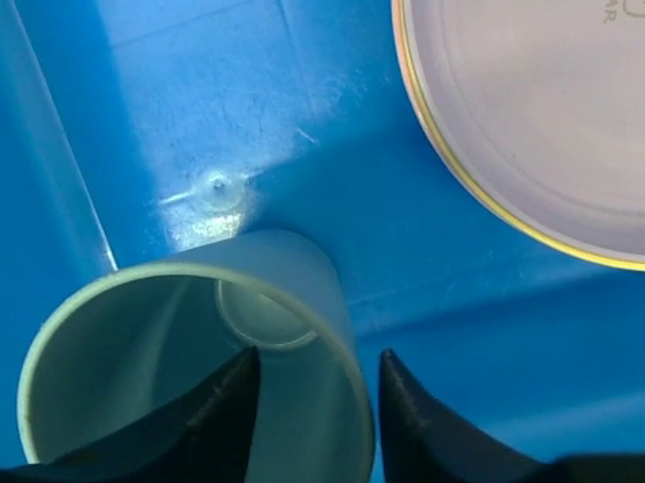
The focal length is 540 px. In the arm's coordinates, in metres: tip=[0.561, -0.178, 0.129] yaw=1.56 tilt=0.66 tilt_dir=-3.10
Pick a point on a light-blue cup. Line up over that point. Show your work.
Light-blue cup: pixel (149, 329)
Spot straight below the gripper: (332, 288)
Offset right in the picture: about -0.060 m
Offset up in the picture: about -0.003 m
Picture right, in the arm's axes = (cos(yaw), sin(yaw)) = (cos(1.56), sin(1.56)) = (0.011, 1.000)
Picture up, in the arm's axes = (-sin(yaw), cos(yaw)) = (-1.000, 0.011)
Move = offset right * picture right + offset up * picture up = -0.060 * (0.011, 1.000) + (-0.003) * (-1.000, 0.011) = (0.002, -0.060) m
New position = tip + move = (0.561, -0.178) + (0.002, -0.060) = (0.563, -0.238) m
Length of the move = sqrt(0.002^2 + (-0.060)^2) = 0.060 m
Lined up before moving (within 0.02 m)? 0.060 >= 0.02, so no
